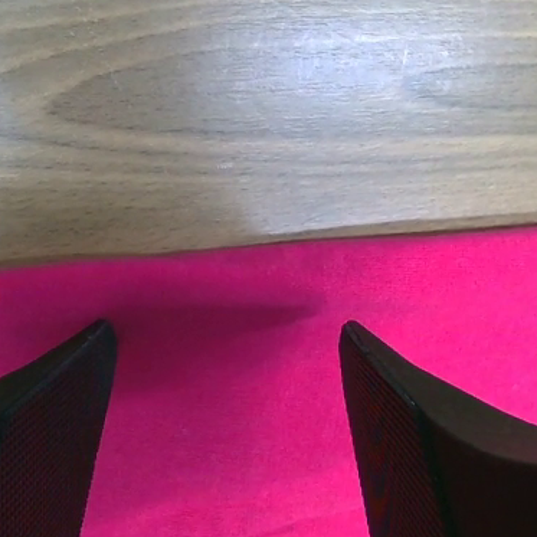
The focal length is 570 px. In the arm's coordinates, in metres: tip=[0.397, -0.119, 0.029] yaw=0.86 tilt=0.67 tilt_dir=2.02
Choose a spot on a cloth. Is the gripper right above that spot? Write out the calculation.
Cloth: pixel (225, 497)
Going straight down, the gripper lands at: (213, 321)
Error right in the image: about 0.002 m
Error up in the image: about -0.059 m
Image right, in the arm's axes = (cos(yaw), sin(yaw)) = (cos(0.86), sin(0.86)) = (0.652, 0.758)
Image up, in the arm's axes = (-sin(yaw), cos(yaw)) = (-0.758, 0.652)
Move = error right * image right + error up * image up = 0.002 * (0.652, 0.758) + (-0.059) * (-0.758, 0.652) = (0.046, -0.037) m
Target = tip + move = (0.397, -0.119) + (0.046, -0.037) = (0.443, -0.156) m
Distance to move = sqrt(0.046^2 + (-0.037)^2) = 0.059 m
Lined up (within 0.02 m)? 0.059 >= 0.02, so no
